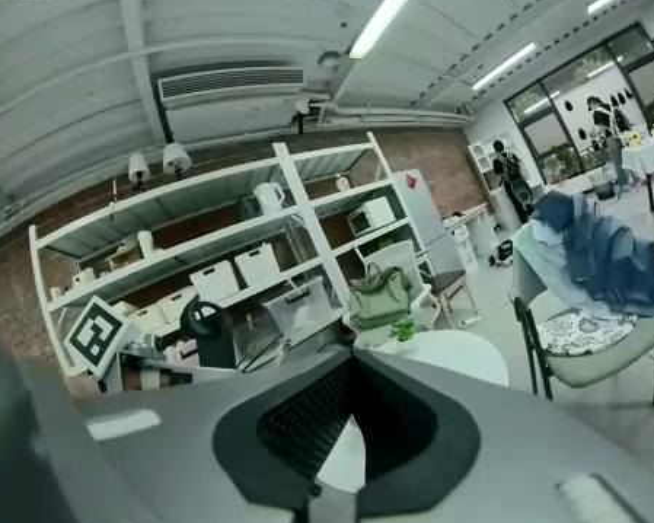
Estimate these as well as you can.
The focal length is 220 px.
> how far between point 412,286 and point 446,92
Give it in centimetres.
341.1
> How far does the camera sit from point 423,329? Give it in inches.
45.0
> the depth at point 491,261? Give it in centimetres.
228.9
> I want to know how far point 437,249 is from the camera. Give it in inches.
85.4
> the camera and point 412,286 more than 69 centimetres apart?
yes
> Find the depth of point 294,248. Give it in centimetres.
217.4
